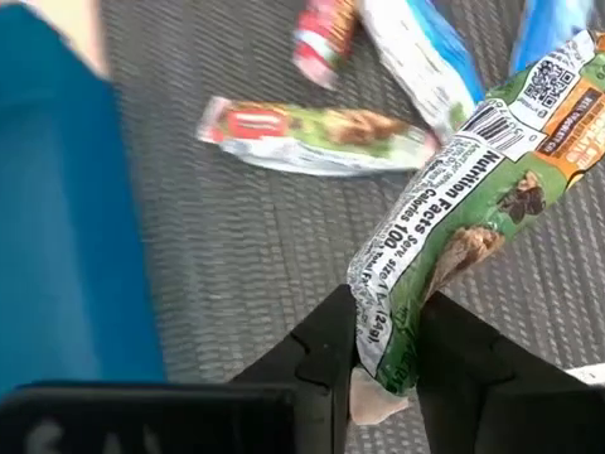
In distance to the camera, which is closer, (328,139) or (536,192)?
(536,192)

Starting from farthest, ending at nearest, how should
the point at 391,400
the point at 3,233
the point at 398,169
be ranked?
the point at 3,233 → the point at 398,169 → the point at 391,400

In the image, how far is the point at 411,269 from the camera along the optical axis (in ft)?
0.293

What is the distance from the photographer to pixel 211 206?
25.3cm

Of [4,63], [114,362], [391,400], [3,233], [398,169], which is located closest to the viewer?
[391,400]

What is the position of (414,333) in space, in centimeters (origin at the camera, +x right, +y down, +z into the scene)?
(2.3, 2.2, 8.2)

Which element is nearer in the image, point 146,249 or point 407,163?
point 407,163

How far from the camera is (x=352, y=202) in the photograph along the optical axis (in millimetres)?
242

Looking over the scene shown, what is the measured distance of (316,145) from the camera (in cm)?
22.4

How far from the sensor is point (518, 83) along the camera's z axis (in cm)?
10.4

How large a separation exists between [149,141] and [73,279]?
0.319 ft

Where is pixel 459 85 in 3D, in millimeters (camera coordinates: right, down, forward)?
(85, -77, 215)

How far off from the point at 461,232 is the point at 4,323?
286mm

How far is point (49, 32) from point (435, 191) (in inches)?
8.76

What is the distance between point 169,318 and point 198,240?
0.164 ft

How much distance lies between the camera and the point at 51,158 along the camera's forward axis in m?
0.270

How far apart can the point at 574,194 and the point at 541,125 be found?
0.163 metres

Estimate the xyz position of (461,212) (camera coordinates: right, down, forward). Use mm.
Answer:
(37, -3, 92)

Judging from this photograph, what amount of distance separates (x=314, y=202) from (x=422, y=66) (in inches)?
3.88

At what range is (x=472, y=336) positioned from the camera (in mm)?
71

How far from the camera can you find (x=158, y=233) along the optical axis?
0.255 m

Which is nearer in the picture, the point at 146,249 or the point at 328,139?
the point at 328,139

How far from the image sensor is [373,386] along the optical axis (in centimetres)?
8.9
